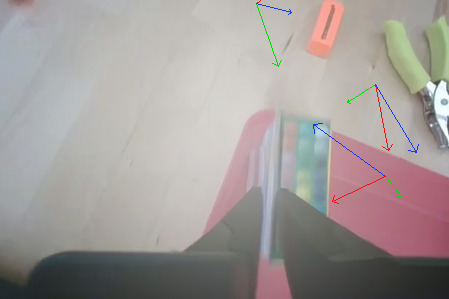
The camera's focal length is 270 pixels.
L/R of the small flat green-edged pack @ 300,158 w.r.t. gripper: right
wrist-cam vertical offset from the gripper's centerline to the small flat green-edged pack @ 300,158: 8 mm up
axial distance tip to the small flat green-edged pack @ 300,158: 25 mm
